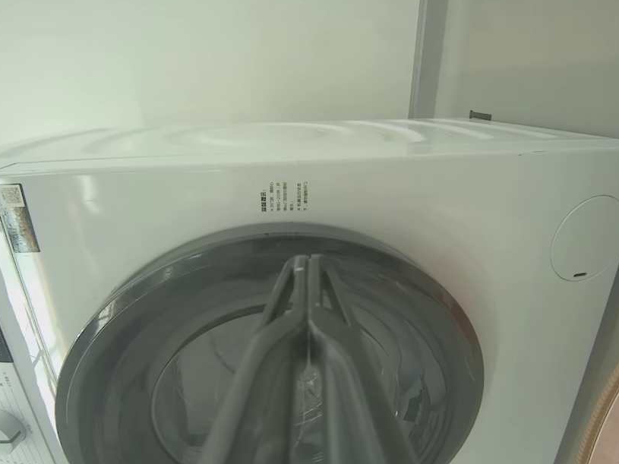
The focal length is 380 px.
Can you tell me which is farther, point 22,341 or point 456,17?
point 456,17

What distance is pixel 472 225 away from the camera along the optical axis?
0.425 metres

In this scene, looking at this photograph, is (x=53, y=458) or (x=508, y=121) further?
(x=508, y=121)

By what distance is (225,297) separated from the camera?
405 millimetres

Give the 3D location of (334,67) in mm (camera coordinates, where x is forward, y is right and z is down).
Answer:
(947, 63, -403)

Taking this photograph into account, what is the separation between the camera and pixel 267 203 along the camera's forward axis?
0.388 metres

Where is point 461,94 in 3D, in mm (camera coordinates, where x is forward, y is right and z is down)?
(943, 380, -342)

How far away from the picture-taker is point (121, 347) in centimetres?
40.2

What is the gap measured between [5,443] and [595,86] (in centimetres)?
97.3

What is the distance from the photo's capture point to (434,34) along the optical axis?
3.115ft

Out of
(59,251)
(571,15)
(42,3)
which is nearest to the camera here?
(59,251)

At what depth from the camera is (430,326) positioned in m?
0.419

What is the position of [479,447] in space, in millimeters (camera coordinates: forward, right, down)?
(541, 262, 332)

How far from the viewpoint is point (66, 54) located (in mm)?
865

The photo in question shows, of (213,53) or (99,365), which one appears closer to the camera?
(99,365)

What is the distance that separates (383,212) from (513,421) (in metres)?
0.403

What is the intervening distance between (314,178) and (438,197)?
0.455ft

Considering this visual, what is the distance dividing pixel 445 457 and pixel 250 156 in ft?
1.520

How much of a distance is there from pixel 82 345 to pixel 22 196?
6.24 inches

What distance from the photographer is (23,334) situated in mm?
433

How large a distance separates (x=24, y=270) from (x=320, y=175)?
31.5 cm

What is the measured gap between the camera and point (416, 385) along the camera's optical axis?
45.1cm

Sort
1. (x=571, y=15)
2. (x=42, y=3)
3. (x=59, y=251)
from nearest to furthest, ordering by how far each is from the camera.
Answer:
(x=59, y=251) → (x=571, y=15) → (x=42, y=3)
